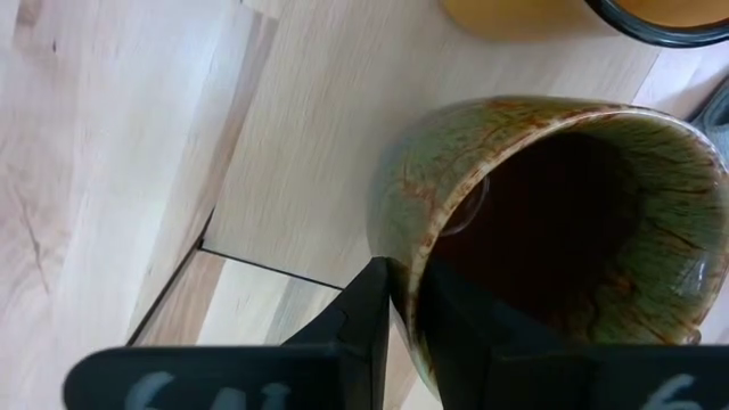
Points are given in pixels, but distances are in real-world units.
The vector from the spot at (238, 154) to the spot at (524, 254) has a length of 13.9 cm.
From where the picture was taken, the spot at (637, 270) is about 12.4 cm away.
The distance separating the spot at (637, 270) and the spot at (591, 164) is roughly 3.9 cm.
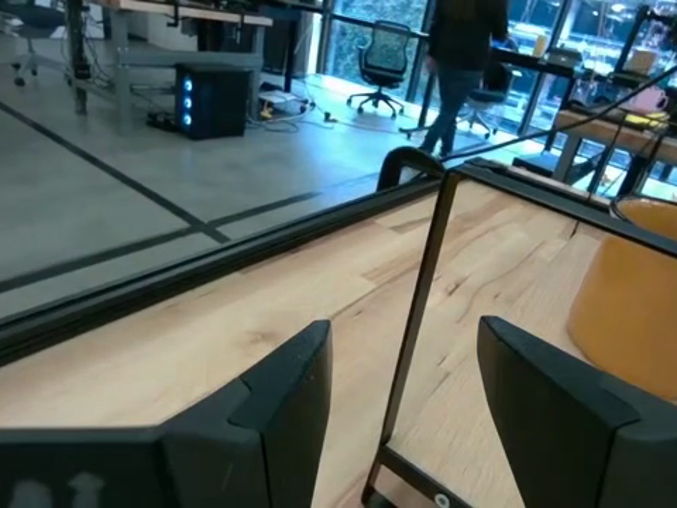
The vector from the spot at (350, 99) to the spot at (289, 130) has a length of 108.7 cm.
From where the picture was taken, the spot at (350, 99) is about 437.8 cm away.
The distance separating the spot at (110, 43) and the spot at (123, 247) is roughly 168.1 cm.
